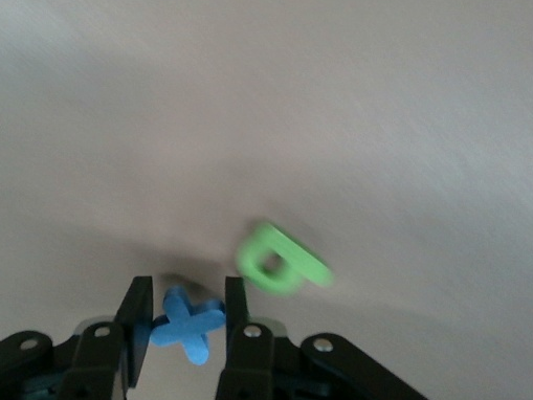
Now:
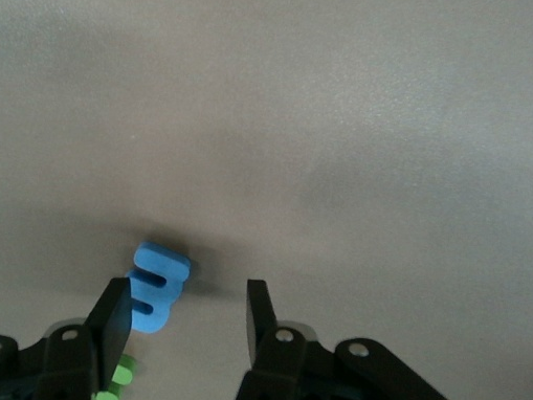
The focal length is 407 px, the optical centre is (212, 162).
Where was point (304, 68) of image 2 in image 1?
[502, 213]
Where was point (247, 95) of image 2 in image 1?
[445, 238]
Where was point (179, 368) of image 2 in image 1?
out of view
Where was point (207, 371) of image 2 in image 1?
out of view
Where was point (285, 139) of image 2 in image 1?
[480, 281]
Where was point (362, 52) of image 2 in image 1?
out of view
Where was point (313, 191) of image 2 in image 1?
[508, 332]
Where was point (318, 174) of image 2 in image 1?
[514, 316]
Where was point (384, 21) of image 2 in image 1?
out of view
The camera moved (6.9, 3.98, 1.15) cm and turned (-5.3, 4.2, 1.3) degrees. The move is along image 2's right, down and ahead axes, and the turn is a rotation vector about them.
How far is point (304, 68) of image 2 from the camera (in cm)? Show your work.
Match in image 1: (502, 213)
Lens distortion: small
With the camera's turn undone = (502, 213) rotated by (5.3, -4.2, -1.3) degrees = (458, 168)
Disparity in x = 458 - 304 = 154 px
Pixels from centre = 458 - 212 = 246 px
Depth = (focal length · move right - pixels from centre · move ahead) / disparity = (407 · 6.9 - 246 · 1.15) / 154 = (2808.3 - 282.9) / 154 = 2525.4 / 154 = 16.4 cm
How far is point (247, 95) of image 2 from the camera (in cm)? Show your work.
Match in image 1: (445, 238)
Lens distortion: small
With the camera's turn undone = (445, 238) rotated by (5.3, -4.2, -1.3) degrees = (406, 193)
Disparity in x = 406 - 247 = 159 px
Pixels from centre = 406 - 212 = 194 px
Depth = (focal length · move right - pixels from centre · move ahead) / disparity = (407 · 6.9 - 194 · 1.15) / 159 = (2808.3 - 223.1) / 159 = 2585.2 / 159 = 16.3 cm
